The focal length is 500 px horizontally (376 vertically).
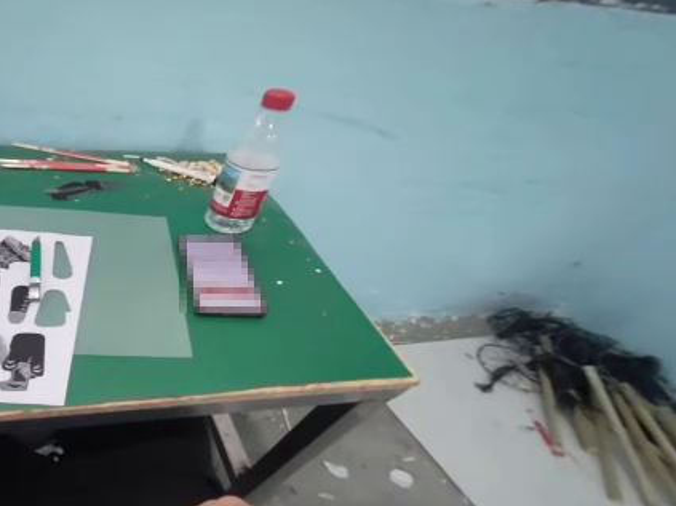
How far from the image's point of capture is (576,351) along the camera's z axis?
1.854 m

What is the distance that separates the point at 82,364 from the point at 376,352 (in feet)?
0.962

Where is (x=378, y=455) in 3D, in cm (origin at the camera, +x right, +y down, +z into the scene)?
(9.3, 63.9, 127.7)

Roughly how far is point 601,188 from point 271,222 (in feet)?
3.182

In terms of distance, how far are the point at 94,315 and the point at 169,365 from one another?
101mm

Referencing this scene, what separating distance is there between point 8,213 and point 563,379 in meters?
1.668

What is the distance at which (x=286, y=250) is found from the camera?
659mm

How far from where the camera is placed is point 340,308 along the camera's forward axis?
0.588 meters

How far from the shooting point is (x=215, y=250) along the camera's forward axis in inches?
23.93

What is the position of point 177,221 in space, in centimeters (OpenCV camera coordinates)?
(-20.3, -5.9, 64.9)

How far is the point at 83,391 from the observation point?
36.6 cm

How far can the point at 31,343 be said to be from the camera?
1.270 feet

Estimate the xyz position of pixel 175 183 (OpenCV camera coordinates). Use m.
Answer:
(-0.235, -0.143, 0.740)

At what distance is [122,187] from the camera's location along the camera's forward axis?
67.7cm

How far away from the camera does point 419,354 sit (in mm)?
1725

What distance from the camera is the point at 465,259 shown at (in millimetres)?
1589
